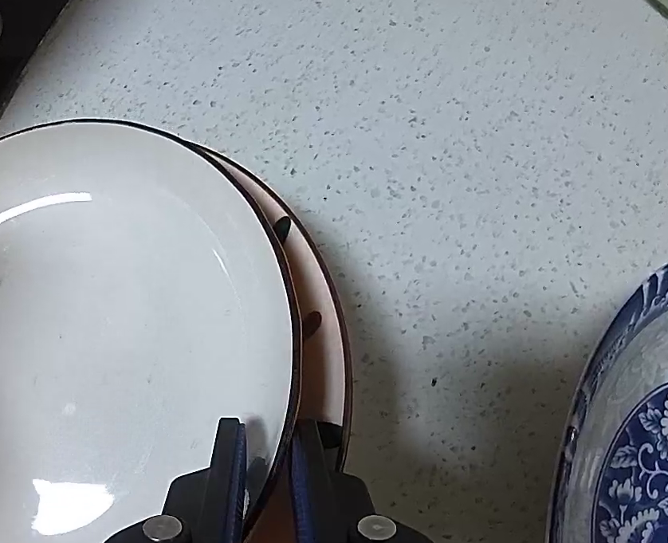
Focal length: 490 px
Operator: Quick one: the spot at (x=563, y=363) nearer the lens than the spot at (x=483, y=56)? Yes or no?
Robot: Yes
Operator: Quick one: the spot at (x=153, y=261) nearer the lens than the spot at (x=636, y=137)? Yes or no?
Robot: Yes
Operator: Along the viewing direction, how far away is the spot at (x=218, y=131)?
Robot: 20.7 cm
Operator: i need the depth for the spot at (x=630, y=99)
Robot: 22.4 cm
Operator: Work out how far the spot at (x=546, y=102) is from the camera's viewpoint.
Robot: 21.8 cm
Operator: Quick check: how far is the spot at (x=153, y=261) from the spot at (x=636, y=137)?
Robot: 23.2 cm
